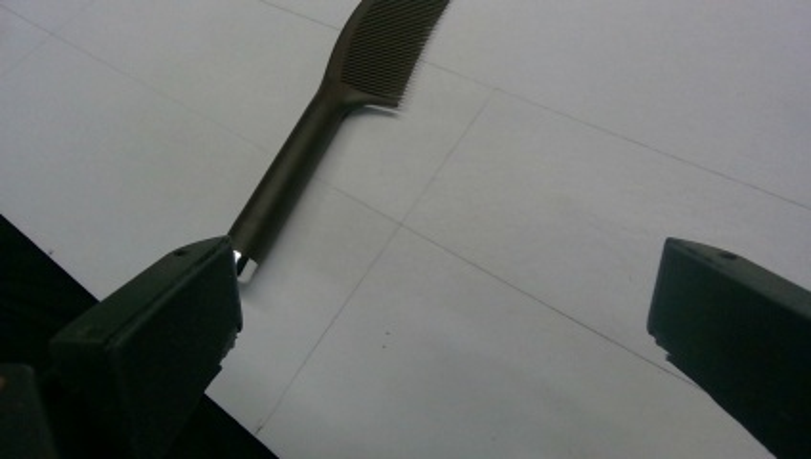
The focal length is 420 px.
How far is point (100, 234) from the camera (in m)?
0.219
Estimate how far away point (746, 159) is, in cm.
18.7
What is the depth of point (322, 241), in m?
0.200
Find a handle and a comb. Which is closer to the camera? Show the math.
Handle: at (255, 230), depth: about 18.7 cm
Comb: at (387, 31), depth: about 24.5 cm
Compare the depths: 18.7 < 24.5
Answer: handle
